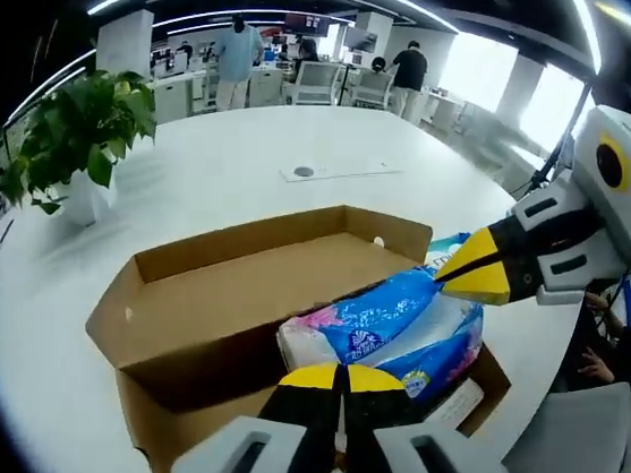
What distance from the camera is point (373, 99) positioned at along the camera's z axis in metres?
2.715

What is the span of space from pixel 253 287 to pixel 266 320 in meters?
0.057

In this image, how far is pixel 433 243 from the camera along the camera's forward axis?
0.318m

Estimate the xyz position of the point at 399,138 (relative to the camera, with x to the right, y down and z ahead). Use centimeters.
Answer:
(28.5, -35.1, 75.4)

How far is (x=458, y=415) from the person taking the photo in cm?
12.9

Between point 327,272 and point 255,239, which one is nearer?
point 327,272

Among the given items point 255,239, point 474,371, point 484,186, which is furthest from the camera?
point 484,186

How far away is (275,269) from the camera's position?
0.245 metres

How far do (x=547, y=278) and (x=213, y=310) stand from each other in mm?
236

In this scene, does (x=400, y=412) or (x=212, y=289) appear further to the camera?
(x=212, y=289)

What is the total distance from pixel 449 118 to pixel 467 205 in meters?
4.114

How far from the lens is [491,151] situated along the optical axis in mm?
1985

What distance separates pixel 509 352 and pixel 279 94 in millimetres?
3083

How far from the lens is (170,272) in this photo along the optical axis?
0.252 meters

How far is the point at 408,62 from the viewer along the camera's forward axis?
2409 millimetres

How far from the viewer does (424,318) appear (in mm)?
126

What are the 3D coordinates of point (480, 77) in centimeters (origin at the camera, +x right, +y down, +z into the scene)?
(288.9, -305.4, 286.5)
